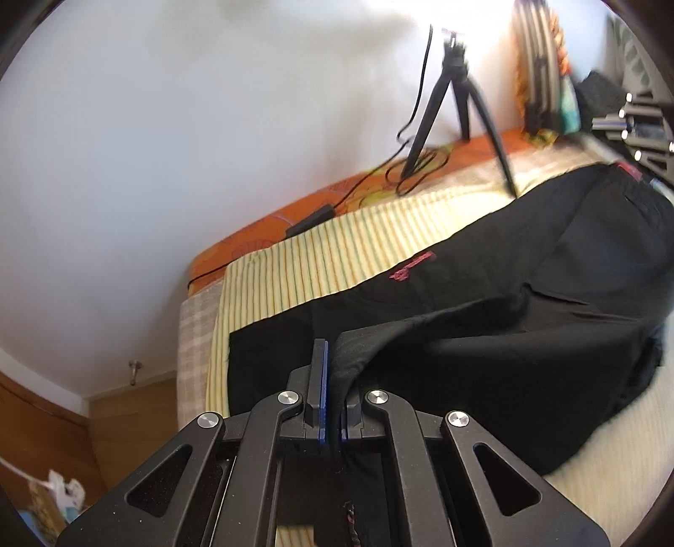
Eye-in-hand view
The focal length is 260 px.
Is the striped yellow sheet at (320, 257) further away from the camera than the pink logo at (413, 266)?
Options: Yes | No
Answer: Yes
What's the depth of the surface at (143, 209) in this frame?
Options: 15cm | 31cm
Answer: 31cm
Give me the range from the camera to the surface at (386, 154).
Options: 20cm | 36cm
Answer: 36cm
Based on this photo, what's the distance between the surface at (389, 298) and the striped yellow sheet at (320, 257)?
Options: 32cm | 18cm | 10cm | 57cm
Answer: 10cm
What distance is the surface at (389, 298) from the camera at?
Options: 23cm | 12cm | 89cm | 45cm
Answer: 23cm
